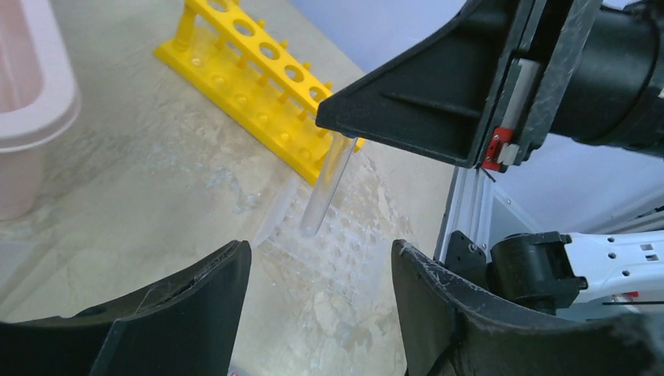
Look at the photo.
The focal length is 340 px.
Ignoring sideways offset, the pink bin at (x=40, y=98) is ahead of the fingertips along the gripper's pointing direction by 5 centimetres.
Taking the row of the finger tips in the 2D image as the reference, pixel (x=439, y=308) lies below it.
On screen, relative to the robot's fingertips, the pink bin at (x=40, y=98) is higher.
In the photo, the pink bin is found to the left of the gripper.
